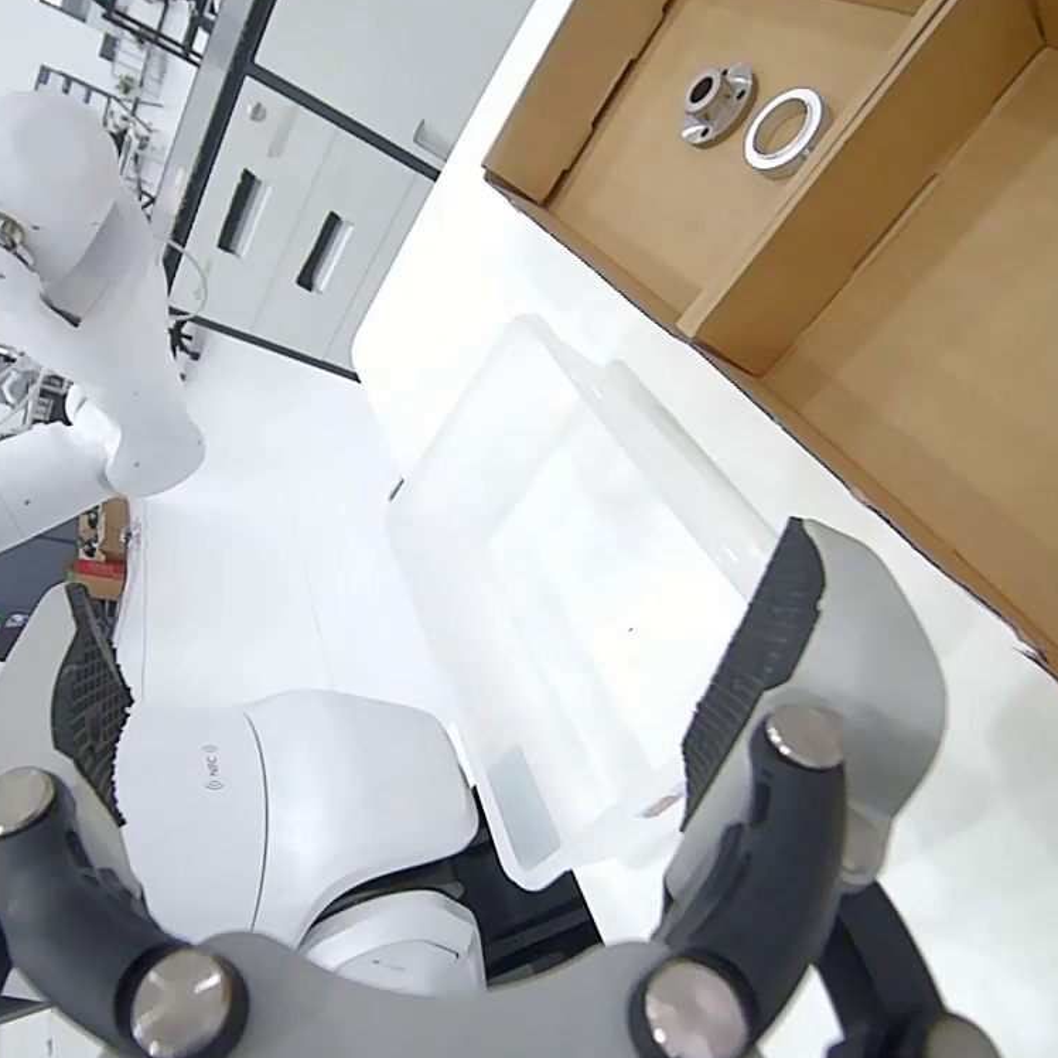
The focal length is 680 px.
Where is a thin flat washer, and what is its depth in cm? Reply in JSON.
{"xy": [784, 126], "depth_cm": 40.9}
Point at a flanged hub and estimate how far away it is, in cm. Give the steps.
Position in the image: (716, 105)
Edges: (712, 143), (724, 68)
Apparent size = √((724 − 712)² + (143 − 68)²) = 76 px
Real size ≈ 4.8 cm
Depth = focal length × real size ÷ apparent size = 680 × 4.8 ÷ 76 = 42.9 cm
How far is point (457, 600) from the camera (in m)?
0.502
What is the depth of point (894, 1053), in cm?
6.2
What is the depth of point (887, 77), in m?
0.291
